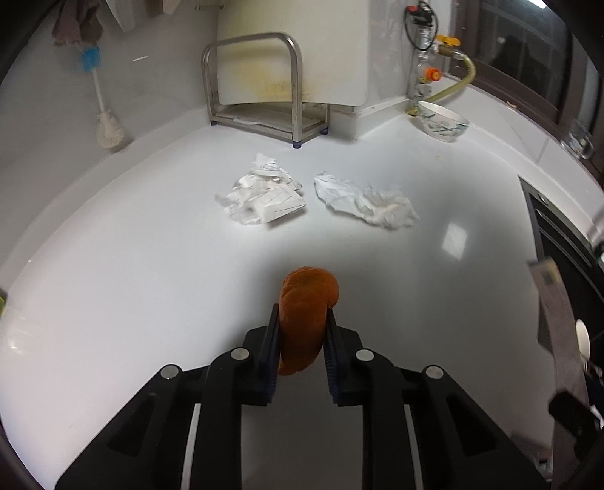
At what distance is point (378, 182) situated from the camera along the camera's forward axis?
0.833 ft

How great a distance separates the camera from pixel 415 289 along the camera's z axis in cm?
16.6

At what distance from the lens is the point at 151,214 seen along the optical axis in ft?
0.71

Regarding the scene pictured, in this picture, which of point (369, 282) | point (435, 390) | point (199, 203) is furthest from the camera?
point (199, 203)

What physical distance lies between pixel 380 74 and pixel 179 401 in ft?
1.54

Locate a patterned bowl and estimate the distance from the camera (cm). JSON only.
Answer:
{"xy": [444, 120], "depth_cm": 32.1}

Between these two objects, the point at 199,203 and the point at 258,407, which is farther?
the point at 199,203

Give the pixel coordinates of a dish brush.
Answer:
(107, 124)

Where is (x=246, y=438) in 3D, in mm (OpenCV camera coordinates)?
(-32, 109, 100)

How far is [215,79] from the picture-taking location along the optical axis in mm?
310

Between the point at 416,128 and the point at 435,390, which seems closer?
the point at 435,390

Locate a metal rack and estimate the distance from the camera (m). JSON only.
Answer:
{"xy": [261, 87], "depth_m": 0.270}

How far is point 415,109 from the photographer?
44.0cm

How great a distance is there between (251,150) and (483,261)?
0.32m

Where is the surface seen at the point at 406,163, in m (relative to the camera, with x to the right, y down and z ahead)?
(0.151, -0.130, 0.292)

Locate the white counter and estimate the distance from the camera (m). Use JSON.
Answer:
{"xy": [132, 264], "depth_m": 0.175}

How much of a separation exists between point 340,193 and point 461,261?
136 millimetres

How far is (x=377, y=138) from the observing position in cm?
33.9

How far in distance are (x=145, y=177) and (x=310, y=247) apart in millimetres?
273

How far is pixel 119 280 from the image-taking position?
0.16m

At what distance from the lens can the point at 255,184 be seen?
180 mm
